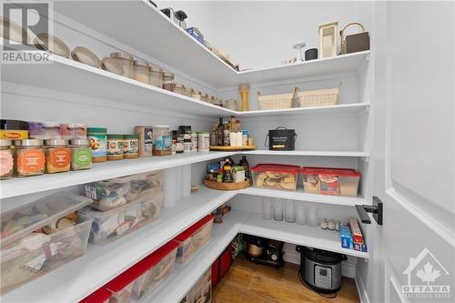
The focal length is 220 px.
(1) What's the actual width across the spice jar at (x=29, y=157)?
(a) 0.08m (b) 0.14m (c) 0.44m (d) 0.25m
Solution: (a) 0.08m
